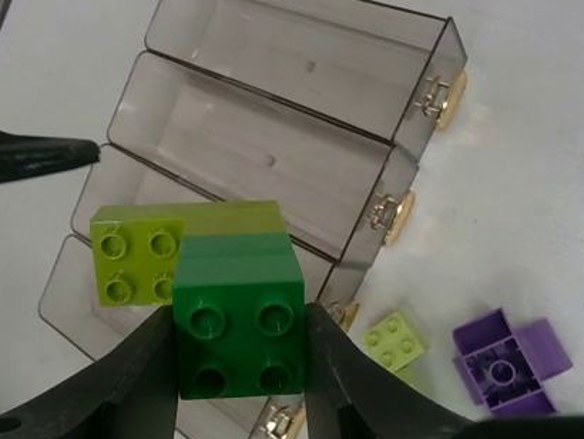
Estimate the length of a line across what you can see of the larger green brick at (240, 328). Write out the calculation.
Physical span ≈ 3.5 cm
Edge pixels: (236, 255), (244, 395)
Apparent span = √((244 − 236)² + (395 − 255)²) = 140 px
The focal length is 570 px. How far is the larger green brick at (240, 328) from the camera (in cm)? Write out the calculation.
Depth = focal length × physical span ÷ apparent span = 570 × 3.5 ÷ 140 = 14.2 cm
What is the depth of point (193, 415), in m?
0.458
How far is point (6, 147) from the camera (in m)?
0.135
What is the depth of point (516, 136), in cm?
35.8
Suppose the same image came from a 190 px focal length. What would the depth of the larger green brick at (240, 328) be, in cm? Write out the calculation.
Depth = focal length × physical span ÷ apparent span = 190 × 3.5 ÷ 140 = 4.8 cm
